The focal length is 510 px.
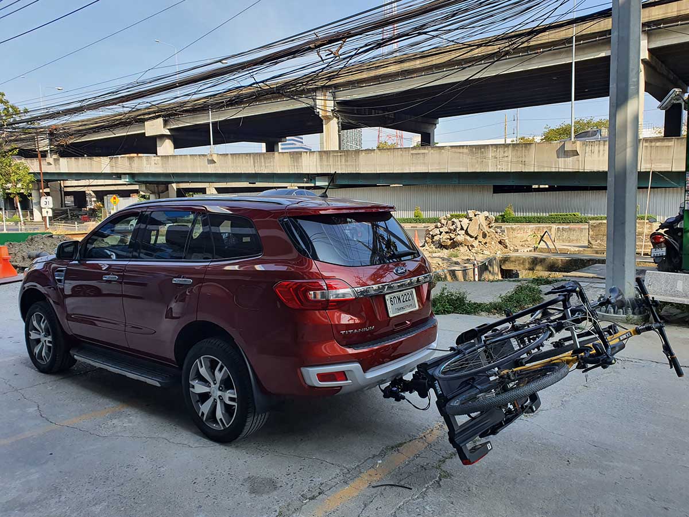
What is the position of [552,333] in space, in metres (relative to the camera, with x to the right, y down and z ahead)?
(1.34, 0.48, 3.26)

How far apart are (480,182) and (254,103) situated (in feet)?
67.9

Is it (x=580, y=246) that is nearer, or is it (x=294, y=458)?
(x=294, y=458)

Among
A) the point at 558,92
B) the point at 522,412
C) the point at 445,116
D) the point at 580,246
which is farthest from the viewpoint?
the point at 445,116

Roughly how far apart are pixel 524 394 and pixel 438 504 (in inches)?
32.4

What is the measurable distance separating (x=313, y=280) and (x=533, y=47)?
3086 cm

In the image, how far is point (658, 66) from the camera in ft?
95.2

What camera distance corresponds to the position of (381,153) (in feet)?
117

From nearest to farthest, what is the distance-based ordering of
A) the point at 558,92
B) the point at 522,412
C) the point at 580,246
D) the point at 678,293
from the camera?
the point at 522,412
the point at 678,293
the point at 580,246
the point at 558,92

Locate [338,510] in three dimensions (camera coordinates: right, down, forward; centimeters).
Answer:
(-4, 147, 296)

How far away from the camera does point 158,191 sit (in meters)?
49.7

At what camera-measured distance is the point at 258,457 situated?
364 cm

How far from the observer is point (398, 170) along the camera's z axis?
35.6m

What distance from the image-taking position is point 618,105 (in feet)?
23.7

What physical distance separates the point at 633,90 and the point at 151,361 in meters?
7.10

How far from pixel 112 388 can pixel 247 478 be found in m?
2.47

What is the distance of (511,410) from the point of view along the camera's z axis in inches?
131

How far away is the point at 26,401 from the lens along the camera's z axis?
15.6 feet

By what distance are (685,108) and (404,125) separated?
146 feet

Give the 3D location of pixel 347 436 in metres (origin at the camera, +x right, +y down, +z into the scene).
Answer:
(0.02, 1.39, 3.96)

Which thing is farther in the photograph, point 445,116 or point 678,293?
point 445,116

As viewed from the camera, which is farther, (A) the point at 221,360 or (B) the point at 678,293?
(B) the point at 678,293

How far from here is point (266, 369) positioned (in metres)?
3.48
